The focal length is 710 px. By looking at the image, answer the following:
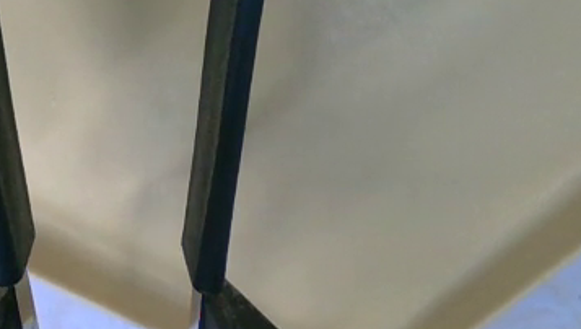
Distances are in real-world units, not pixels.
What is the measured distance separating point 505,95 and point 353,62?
0.04 meters

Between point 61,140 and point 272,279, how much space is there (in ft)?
0.23

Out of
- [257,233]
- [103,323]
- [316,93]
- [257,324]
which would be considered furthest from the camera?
[103,323]

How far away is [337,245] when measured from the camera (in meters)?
0.19

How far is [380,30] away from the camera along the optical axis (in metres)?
0.16

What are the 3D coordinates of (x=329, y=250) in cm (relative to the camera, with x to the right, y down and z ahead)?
(0.9, 2.3, 19.1)

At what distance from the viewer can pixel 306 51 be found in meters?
0.16

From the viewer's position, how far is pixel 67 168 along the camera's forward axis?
171 mm

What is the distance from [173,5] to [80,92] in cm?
3.0

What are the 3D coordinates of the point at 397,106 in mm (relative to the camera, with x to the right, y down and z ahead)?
(23, -13, 170)

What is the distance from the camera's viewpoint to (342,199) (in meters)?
0.18

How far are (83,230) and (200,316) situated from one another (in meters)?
0.07

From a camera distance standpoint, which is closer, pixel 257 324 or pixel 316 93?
pixel 257 324

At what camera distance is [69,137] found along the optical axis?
16.5 centimetres

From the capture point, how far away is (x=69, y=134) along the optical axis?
165mm

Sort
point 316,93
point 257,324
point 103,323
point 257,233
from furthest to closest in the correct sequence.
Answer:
1. point 103,323
2. point 257,233
3. point 316,93
4. point 257,324

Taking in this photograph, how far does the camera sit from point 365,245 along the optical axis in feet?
0.63

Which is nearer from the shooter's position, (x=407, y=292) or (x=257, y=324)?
(x=257, y=324)

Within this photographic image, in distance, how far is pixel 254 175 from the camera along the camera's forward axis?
176mm

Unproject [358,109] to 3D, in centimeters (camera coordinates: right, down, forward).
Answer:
(1.5, -1.2, 16.9)

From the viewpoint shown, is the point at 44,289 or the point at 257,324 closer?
the point at 257,324

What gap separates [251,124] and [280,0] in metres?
0.03

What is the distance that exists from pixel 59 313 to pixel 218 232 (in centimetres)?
11.2
